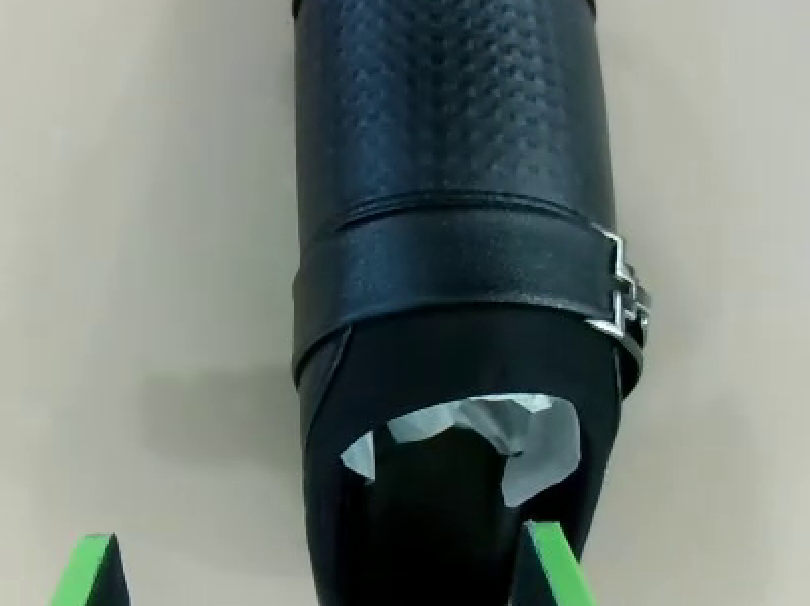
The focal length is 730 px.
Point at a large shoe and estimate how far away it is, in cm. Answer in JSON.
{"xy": [474, 311], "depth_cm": 13.8}
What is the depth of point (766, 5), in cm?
19.3
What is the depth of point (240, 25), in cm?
20.6
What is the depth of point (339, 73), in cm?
15.9
